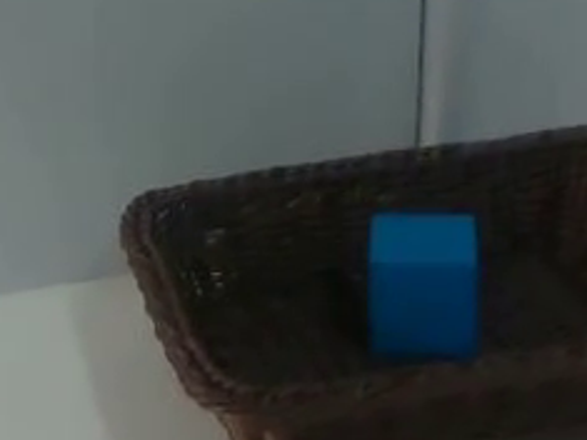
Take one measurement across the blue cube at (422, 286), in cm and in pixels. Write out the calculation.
True size ≈ 5.1 cm
Edge pixels: (368, 286), (480, 286)
Size in pixels = 480 - 368 = 112 px
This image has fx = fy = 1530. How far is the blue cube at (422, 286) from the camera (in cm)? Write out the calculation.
Distance = focal length × true size / size in pixels = 1530 × 5.1 / 112 = 69.7 cm
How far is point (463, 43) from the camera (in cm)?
80.9
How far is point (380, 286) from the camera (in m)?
0.71
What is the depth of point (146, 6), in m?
0.76
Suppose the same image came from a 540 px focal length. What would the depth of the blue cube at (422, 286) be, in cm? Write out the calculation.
Distance = focal length × true size / size in pixels = 540 × 5.1 / 112 = 24.6 cm
